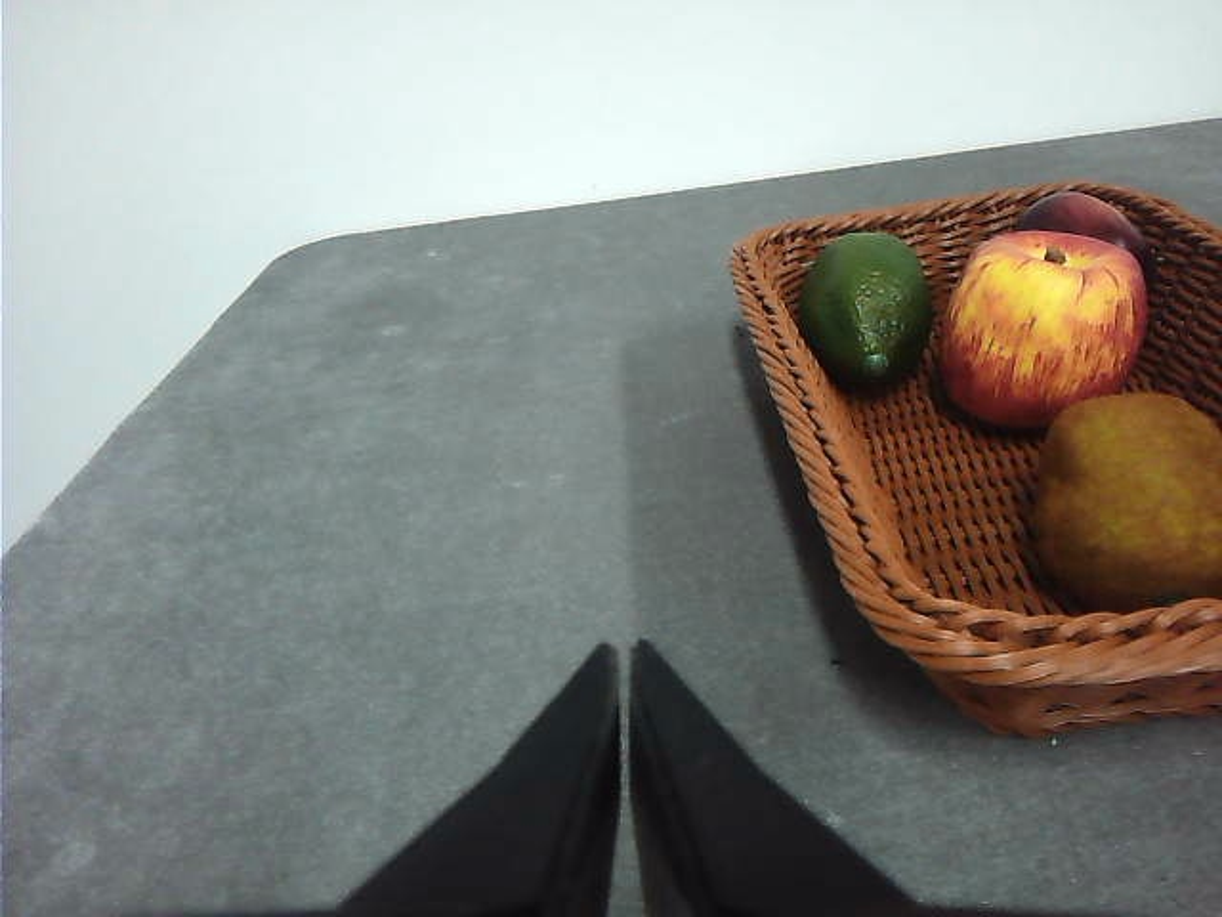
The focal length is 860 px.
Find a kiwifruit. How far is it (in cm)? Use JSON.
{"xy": [1131, 497], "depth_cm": 23.8}
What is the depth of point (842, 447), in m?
0.258
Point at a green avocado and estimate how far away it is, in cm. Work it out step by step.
Pixel: (863, 308)
Edge pixels: (833, 240), (901, 377)
Size in the image = sqrt((901 - 833)**2 + (377 - 240)**2) = 153 px
Actual size ~ 6.9 cm
Distance = focal length * actual size / size in the image = 860 * 6.9 / 153 = 38.8 cm
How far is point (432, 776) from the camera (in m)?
0.252
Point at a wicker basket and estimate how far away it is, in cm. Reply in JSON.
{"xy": [860, 497], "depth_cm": 23.5}
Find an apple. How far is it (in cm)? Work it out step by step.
Pixel: (1041, 325)
Edge pixels: (1028, 426), (1052, 232)
Size in the image = sqrt((1052 - 1028)**2 + (426 - 232)**2) = 195 px
Actual size ~ 7.4 cm
Distance = focal length * actual size / size in the image = 860 * 7.4 / 195 = 32.6 cm
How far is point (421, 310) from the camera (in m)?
0.558
